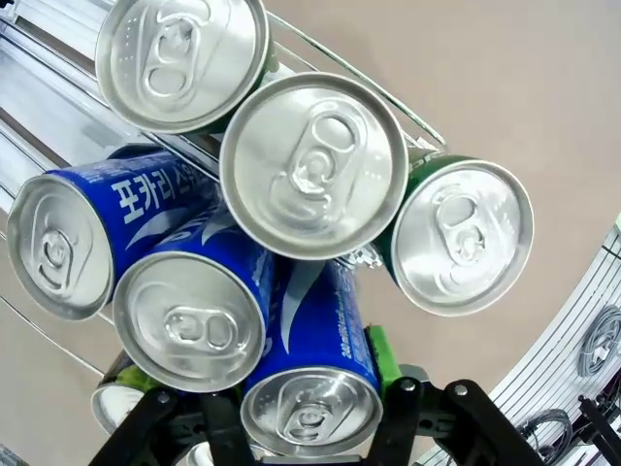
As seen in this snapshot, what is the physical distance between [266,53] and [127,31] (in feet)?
0.14

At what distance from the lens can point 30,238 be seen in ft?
0.31

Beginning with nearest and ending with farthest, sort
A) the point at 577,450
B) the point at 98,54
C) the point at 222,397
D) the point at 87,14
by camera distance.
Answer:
the point at 98,54
the point at 222,397
the point at 87,14
the point at 577,450

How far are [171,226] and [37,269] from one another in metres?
0.06

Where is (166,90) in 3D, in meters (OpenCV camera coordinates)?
(-0.040, -0.040, 0.086)

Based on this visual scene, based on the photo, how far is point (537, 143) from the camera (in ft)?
0.78

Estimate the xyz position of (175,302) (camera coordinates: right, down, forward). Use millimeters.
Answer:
(-43, 21, 103)

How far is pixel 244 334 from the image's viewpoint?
0.11 meters

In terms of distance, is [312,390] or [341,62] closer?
[312,390]

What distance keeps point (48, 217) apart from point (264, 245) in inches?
2.96

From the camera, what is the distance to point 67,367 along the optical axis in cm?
27.5

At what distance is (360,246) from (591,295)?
587 millimetres

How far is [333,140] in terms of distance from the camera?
93 millimetres

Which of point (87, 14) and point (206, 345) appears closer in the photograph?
point (206, 345)

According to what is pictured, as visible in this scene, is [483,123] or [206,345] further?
[483,123]

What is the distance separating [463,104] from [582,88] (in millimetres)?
135

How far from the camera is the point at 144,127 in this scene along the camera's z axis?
3.39 inches

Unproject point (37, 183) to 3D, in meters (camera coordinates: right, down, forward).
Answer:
(-0.088, -0.017, 0.087)

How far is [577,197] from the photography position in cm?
25.4

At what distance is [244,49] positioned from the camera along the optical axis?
8.5cm

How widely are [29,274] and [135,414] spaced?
64 millimetres

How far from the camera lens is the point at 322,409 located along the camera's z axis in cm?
10.5

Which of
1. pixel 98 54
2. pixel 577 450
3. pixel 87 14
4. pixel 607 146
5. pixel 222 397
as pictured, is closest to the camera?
pixel 98 54
